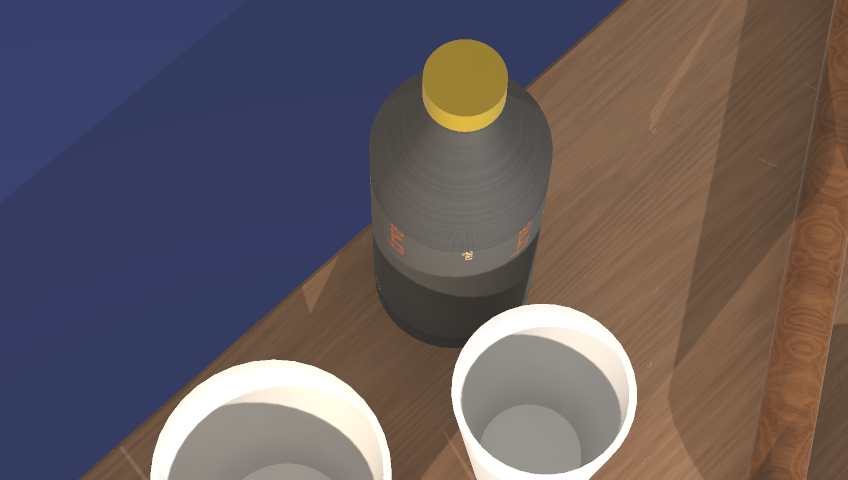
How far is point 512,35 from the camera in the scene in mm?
1663

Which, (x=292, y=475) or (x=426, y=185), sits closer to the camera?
(x=426, y=185)

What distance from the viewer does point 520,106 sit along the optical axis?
73.1cm

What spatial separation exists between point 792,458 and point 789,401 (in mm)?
25

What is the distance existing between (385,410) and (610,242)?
12.8 centimetres

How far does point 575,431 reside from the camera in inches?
33.50

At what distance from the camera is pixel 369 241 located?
0.886 metres

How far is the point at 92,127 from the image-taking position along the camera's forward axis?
1.630 meters

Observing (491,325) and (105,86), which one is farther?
(105,86)

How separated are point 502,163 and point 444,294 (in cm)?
9.7

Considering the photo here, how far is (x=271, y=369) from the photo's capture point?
76.3 centimetres

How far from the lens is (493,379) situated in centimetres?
81.6

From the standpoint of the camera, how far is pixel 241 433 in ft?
2.648

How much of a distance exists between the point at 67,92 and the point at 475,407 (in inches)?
35.64

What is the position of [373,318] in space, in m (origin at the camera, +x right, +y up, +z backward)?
(-0.022, -0.035, -0.873)

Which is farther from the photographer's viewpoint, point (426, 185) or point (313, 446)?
point (313, 446)

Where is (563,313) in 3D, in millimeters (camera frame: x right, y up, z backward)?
(54, -29, -771)
